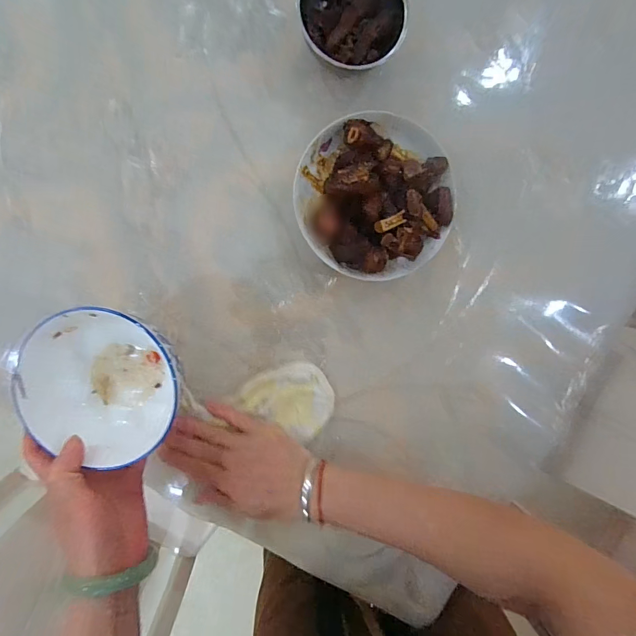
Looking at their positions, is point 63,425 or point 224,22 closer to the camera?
point 63,425

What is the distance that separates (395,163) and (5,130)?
1.273ft

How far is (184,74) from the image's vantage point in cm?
38.4

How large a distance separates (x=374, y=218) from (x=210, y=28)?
0.828ft

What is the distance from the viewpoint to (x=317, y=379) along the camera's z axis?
1.384ft

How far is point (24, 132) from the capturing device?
0.379 m

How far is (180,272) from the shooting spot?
15.76 inches

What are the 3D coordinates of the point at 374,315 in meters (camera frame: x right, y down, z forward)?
(0.064, -0.003, 0.429)

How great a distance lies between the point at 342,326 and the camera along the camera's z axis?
425 mm

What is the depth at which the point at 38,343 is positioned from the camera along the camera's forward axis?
299 millimetres

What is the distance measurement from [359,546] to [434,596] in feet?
0.365

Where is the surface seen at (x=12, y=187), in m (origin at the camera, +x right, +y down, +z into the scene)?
(-0.302, -0.129, 0.378)

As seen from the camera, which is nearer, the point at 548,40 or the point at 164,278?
the point at 164,278

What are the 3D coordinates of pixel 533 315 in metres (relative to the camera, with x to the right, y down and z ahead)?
(0.262, -0.003, 0.466)

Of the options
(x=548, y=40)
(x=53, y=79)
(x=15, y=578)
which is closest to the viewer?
(x=53, y=79)

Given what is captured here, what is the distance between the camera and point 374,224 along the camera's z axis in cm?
38.2

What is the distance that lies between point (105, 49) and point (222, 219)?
0.195 meters

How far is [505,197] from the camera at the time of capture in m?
0.443

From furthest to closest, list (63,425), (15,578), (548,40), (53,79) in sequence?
(15,578), (548,40), (53,79), (63,425)

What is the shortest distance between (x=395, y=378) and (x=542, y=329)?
0.630 feet

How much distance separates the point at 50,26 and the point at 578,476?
816 mm

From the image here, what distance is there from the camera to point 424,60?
42.3 cm

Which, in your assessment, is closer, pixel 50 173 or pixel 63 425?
pixel 63 425
